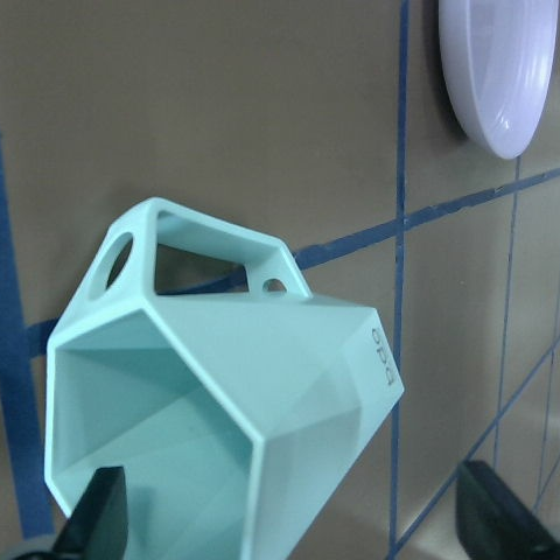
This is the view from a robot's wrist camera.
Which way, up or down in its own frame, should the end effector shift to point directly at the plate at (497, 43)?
up
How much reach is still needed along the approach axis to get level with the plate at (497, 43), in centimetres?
about 27.2cm
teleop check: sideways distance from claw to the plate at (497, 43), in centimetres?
right 17.5cm
